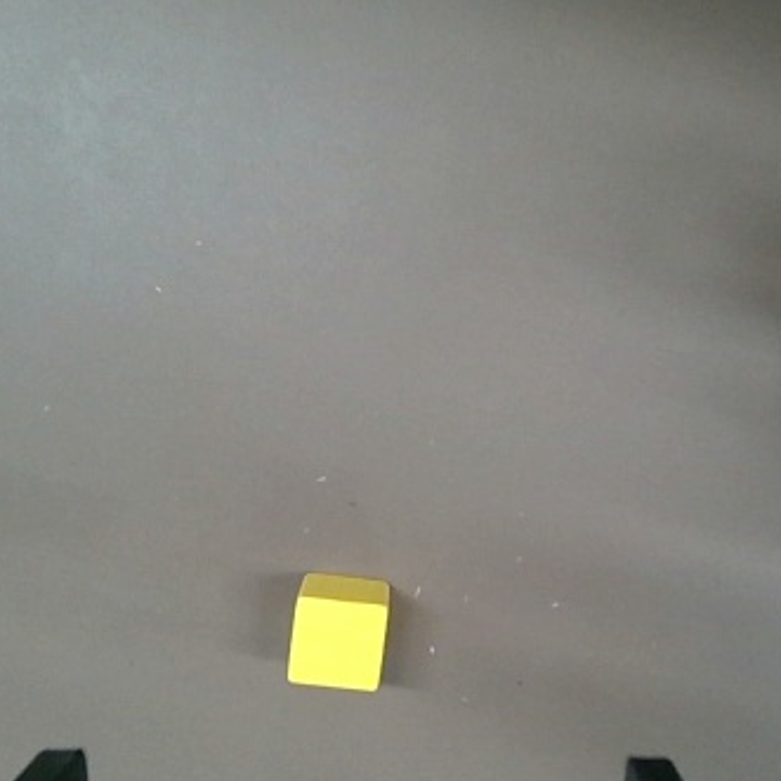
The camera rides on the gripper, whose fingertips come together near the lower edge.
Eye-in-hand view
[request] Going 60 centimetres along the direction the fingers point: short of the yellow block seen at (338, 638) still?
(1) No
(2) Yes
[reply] (1)
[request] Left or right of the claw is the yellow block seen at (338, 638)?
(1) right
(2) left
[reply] (2)
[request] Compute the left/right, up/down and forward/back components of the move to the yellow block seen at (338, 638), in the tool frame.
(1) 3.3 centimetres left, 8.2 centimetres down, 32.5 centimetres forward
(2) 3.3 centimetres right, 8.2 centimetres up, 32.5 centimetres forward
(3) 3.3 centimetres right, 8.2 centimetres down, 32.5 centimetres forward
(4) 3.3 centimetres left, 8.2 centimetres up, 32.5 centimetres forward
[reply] (1)
